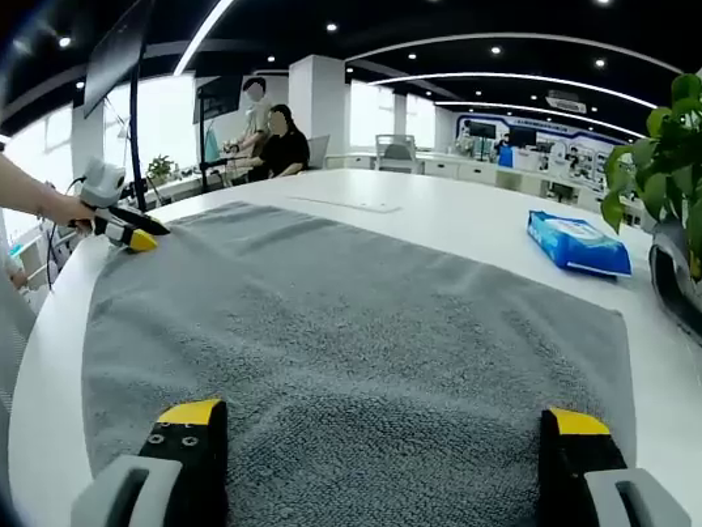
which one is more distant the blue wipes packet near (579,242) or the towel near (344,339)
(A) the blue wipes packet (B) the towel
Answer:
(A)
In this picture, how far from the camera is point (195,152)?
(A) 348.9 cm (B) 569.5 cm
Answer:
(A)
Who's farther from the camera here, point (379,93) or point (594,364)?
(A) point (594,364) (B) point (379,93)
Answer:
(B)
Next: point (481,101) or point (514,475), which is closer to the camera?
(A) point (514,475) (B) point (481,101)
Answer:
(A)
How far from the camera would you say point (509,264) is?
(A) 42.2 cm (B) 25.3 cm (C) 70.4 cm
Answer:
(B)
